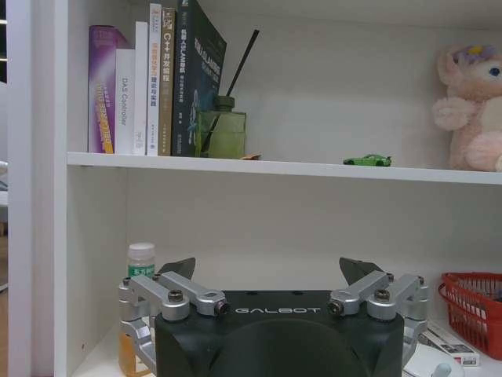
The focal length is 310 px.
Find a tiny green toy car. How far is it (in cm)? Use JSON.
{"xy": [367, 159], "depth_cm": 54.4}
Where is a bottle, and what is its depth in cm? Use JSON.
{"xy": [142, 260], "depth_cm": 48.2}
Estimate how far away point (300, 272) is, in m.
0.712
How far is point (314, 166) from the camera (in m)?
0.453
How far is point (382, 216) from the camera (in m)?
0.710
